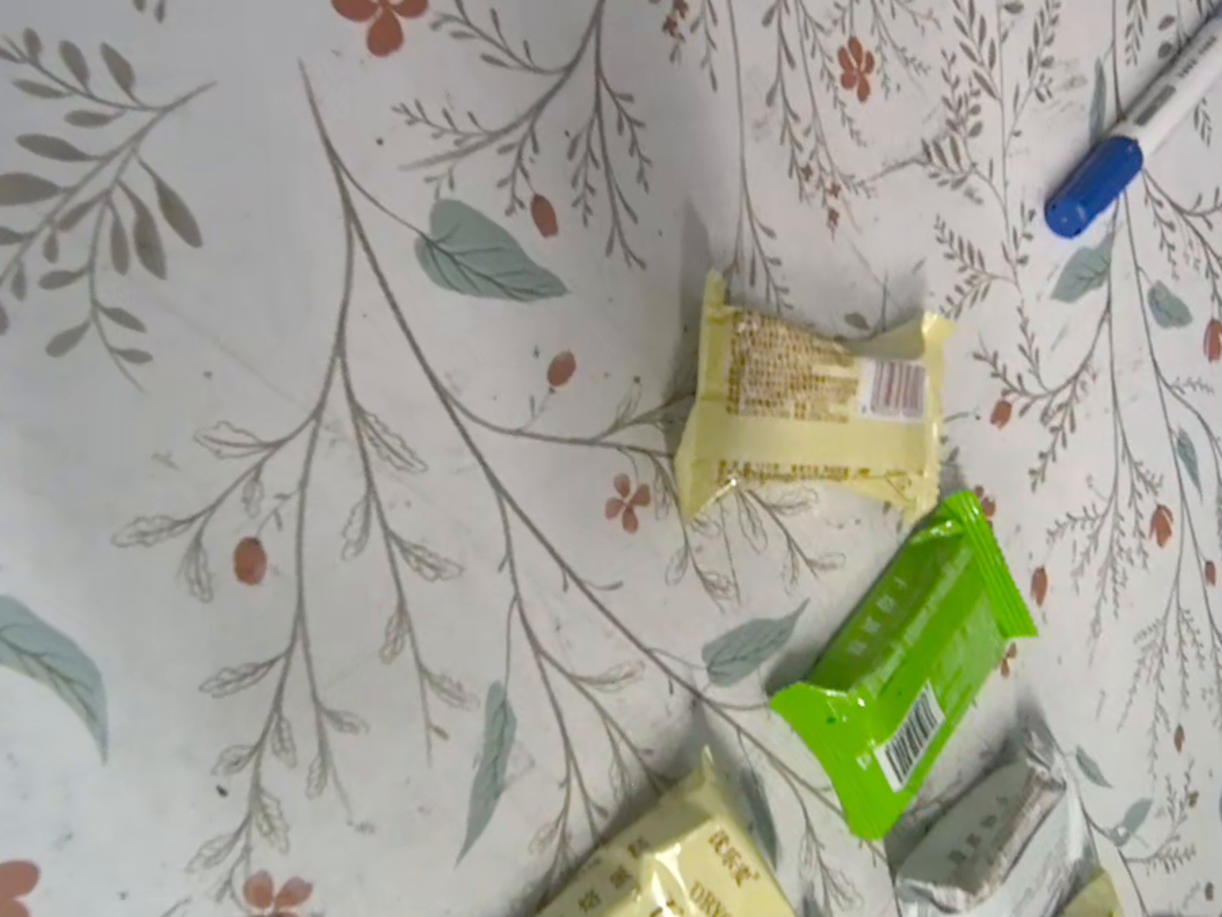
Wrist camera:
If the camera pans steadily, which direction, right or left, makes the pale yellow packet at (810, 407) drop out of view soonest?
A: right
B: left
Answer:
B: left
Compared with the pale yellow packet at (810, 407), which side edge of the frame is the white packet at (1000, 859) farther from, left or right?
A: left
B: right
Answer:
A: left
